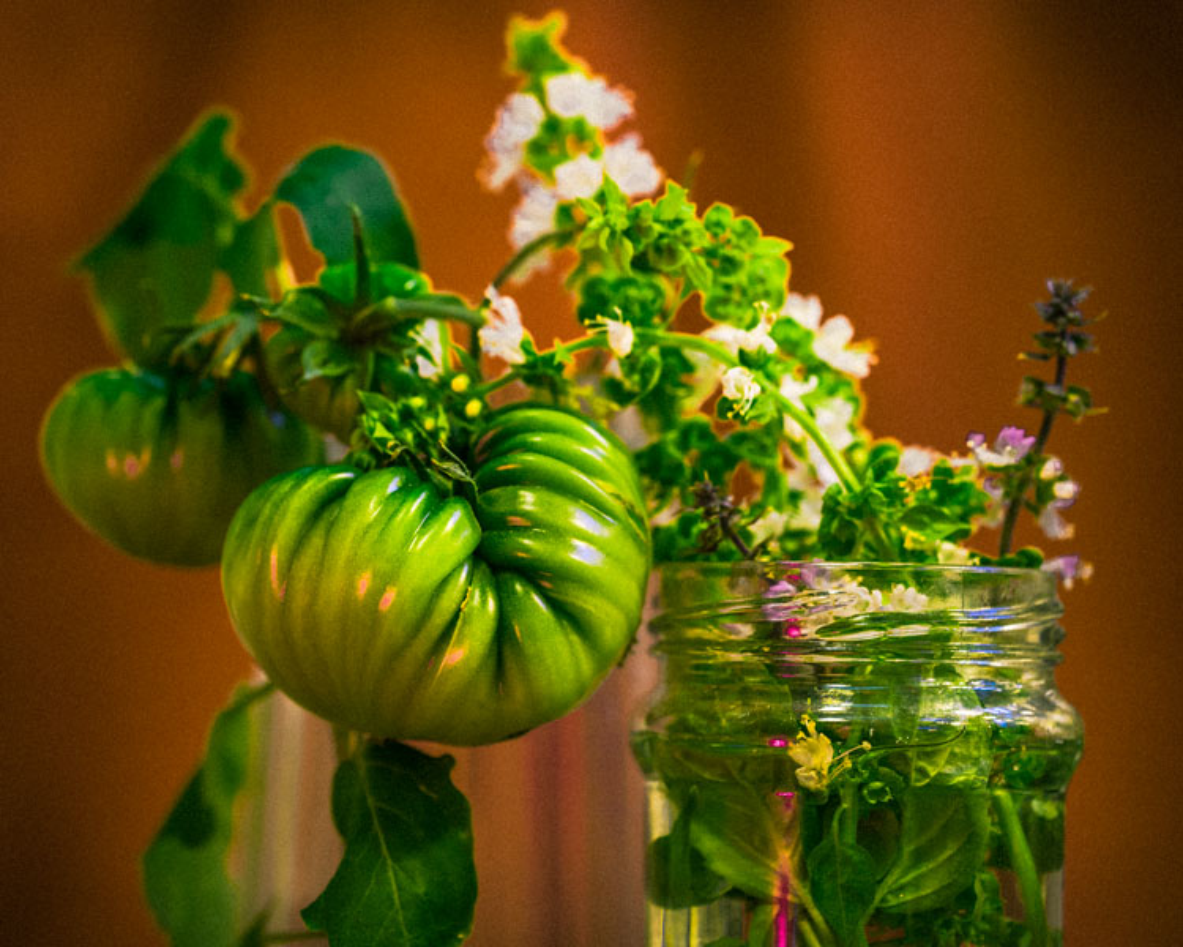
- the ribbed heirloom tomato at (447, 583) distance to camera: 24.6 cm
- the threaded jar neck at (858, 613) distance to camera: 25.3 cm
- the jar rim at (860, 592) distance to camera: 25.3 cm
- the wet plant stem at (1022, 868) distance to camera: 26.0 cm
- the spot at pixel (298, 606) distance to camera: 24.8 cm
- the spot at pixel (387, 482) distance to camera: 25.1 cm
